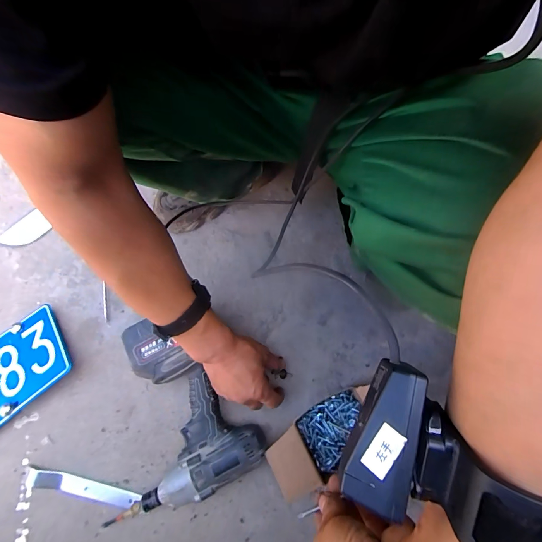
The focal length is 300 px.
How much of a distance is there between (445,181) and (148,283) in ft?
0.872

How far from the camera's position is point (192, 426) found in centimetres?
42.8

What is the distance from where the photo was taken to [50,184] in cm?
22.3

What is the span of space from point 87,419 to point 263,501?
29.8 cm

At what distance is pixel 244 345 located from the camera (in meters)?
0.399

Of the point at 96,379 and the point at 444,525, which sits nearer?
the point at 444,525

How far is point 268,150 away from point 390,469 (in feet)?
1.224

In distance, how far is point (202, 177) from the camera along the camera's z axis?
1.518 ft

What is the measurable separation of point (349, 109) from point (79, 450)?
23.42 inches

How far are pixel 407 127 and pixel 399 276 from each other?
12.2 centimetres

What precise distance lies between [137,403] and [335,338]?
1.106 ft

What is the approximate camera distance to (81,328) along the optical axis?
51.8cm

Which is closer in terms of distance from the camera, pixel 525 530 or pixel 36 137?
pixel 525 530

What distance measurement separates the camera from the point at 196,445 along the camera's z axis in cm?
42.2

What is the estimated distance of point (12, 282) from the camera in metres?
0.545

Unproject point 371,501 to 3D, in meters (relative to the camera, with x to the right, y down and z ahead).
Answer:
(0.048, 0.110, 0.144)

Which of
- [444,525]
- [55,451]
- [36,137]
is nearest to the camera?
[444,525]

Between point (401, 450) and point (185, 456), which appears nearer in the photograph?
point (401, 450)

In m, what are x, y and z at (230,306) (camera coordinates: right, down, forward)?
(-0.072, 0.063, 0.529)

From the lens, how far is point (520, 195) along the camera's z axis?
0.121 metres

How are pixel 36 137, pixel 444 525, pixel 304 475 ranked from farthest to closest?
pixel 304 475 > pixel 36 137 > pixel 444 525

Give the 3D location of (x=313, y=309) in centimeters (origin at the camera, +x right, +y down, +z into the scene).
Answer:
(7.4, 6.7, 52.8)

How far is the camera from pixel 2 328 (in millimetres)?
509
